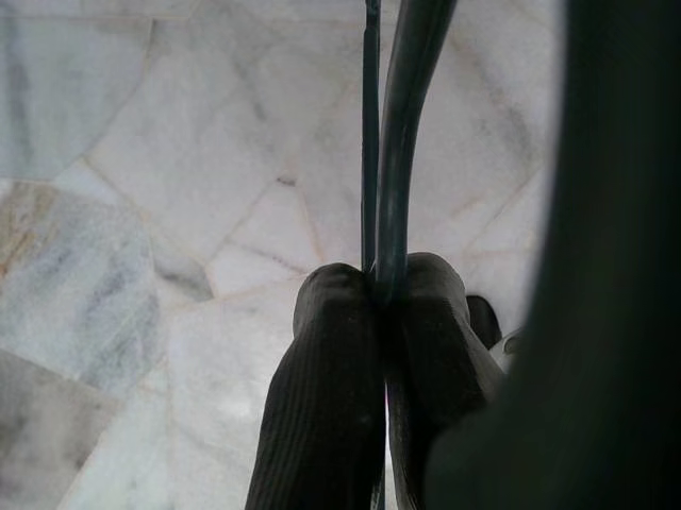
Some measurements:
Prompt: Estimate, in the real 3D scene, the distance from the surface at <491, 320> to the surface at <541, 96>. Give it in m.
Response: Around 0.345 m

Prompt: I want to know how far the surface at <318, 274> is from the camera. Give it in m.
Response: Around 0.086 m

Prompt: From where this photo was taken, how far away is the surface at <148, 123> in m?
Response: Around 0.765 m

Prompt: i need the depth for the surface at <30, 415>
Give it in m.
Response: Around 0.795 m

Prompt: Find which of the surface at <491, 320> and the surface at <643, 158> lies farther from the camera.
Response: The surface at <491, 320>

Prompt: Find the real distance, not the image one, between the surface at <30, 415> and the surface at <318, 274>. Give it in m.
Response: Around 0.953 m

